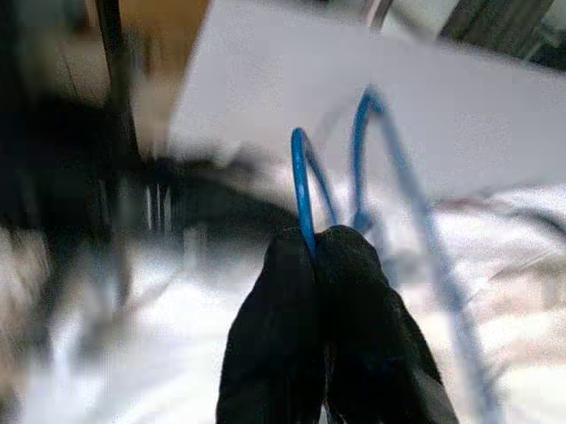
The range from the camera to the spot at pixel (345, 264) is 2.9 inches.
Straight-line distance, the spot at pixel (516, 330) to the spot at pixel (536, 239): 3.1 inches.
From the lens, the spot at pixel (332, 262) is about 3.0 inches away.
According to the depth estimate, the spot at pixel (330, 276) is 2.9 inches from the camera.
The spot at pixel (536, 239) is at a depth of 10.1 inches.
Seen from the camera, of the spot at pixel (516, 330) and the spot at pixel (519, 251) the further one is the spot at pixel (519, 251).
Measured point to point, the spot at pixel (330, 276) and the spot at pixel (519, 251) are 9.0 inches apart.
